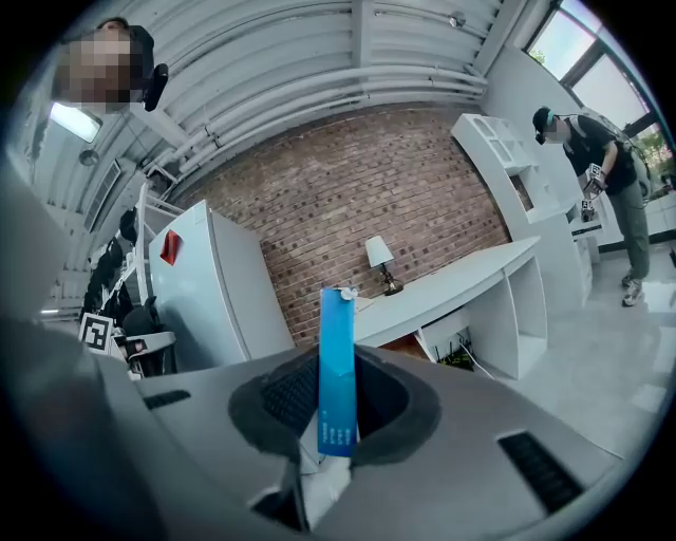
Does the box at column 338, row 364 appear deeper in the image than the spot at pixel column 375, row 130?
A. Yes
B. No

B

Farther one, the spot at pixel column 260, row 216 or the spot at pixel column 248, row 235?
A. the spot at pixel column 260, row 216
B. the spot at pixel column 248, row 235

A

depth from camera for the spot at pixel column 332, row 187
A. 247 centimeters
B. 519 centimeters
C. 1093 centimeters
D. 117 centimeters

D

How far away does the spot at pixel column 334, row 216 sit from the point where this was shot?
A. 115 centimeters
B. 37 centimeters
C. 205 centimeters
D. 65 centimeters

A

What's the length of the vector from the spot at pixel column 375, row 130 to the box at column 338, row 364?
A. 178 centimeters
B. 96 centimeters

A

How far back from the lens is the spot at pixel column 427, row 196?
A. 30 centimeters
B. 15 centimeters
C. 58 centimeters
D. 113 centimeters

D

